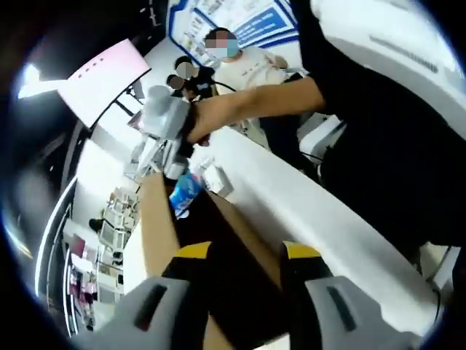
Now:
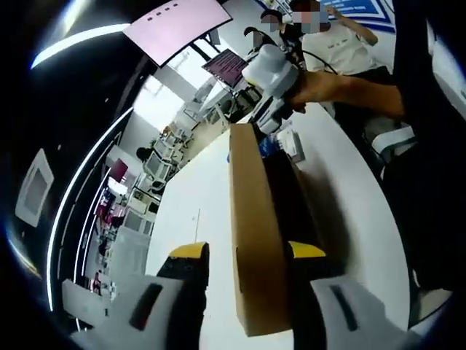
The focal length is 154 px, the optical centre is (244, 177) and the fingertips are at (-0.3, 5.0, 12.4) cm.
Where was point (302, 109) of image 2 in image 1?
[205, 142]
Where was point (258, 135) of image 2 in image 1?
[167, 183]
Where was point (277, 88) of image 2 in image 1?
[169, 130]
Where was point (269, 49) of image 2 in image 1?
[153, 92]
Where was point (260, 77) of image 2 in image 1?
[151, 125]
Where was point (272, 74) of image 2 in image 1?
[161, 118]
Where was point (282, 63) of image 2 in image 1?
[168, 101]
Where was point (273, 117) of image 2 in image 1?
[175, 160]
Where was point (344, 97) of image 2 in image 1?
[249, 112]
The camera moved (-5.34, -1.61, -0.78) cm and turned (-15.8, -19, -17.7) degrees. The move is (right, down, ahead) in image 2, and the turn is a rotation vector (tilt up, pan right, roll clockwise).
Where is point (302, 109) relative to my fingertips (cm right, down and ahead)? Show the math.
Match in image 1: (205, 142)
Lens distortion: too large to triangulate
Depth by eye ≈ 25.6 cm
Right of the camera ≈ 10.9 cm
Down from the camera ≈ -12.7 cm
Offset = (right, down, depth) - fingertips = (10.9, -12.7, 25.6) - (-0.3, 5.0, 12.4) = (11.2, -17.7, 13.2) cm
Between the fingers? no
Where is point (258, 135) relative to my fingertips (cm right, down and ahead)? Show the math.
Match in image 1: (167, 183)
Lens distortion: too large to triangulate
Depth by eye ≈ 27.1 cm
Right of the camera = (x - centre x) · depth / focal length = (258 - 244) · 27.1 / 154 = 2.5 cm
Down from the camera = (y - centre y) · depth / focal length = (135 - 177) · 27.1 / 154 = -7.4 cm
Offset = (right, down, depth) - fingertips = (2.5, -7.4, 27.1) - (-0.3, 5.0, 12.4) = (2.8, -12.4, 14.7) cm
Between the fingers? no
